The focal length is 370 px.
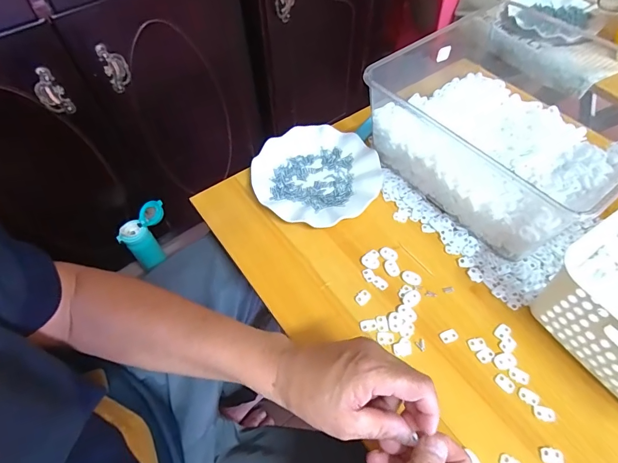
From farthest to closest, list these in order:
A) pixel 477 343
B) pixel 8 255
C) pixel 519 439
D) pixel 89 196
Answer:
1. pixel 89 196
2. pixel 477 343
3. pixel 519 439
4. pixel 8 255

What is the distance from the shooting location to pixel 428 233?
49.9 centimetres

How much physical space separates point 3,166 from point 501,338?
0.99 meters

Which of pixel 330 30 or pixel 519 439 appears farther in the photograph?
pixel 330 30

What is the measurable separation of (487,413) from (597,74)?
667 mm

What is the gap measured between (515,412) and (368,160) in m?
0.36

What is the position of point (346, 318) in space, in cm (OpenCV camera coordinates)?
(4.4, 10.2, 43.2)

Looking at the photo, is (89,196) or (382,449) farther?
(89,196)

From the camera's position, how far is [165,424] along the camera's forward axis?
0.42 meters

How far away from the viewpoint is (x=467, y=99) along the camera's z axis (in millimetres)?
582

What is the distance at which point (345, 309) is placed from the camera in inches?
17.31

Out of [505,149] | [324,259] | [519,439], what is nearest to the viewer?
[519,439]

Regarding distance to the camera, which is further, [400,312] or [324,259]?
[324,259]

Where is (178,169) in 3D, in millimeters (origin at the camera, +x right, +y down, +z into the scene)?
(-334, -158, 949)

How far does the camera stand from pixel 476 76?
0.62 metres

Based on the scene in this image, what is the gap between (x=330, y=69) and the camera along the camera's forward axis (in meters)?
0.88

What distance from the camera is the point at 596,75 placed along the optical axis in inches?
26.91

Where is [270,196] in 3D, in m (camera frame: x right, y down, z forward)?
(-0.054, -0.048, 0.519)

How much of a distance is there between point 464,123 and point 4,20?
0.68 m

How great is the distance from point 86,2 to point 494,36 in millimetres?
745

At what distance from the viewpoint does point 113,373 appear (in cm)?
42.0

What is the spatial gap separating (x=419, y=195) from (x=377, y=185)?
6.3cm

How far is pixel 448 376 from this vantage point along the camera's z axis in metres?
0.40
